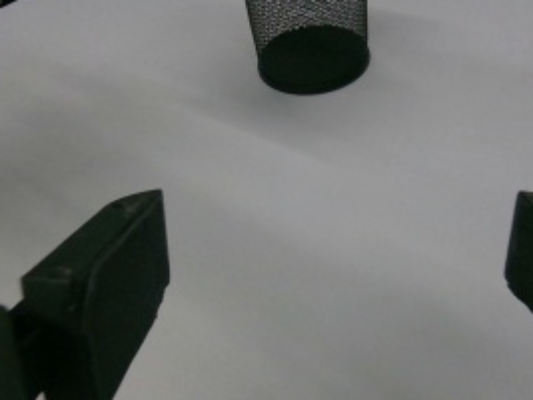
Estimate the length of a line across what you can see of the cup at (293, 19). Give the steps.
Actual size: about 7.4 cm
Endpoints: (249, 21), (365, 18)
Apparent size = sqrt((365 - 249)^2 + (21 - 18)^2) = 116 px
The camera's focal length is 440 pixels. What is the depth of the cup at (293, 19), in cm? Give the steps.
Depth = focal length * actual size / apparent size = 440 * 7.4 / 116 = 28.1 cm
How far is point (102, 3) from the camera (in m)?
0.444
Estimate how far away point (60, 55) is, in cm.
38.3
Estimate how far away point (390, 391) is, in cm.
16.8
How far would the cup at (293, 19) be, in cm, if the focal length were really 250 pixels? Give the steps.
Depth = focal length * actual size / apparent size = 250 * 7.4 / 116 = 15.9 cm
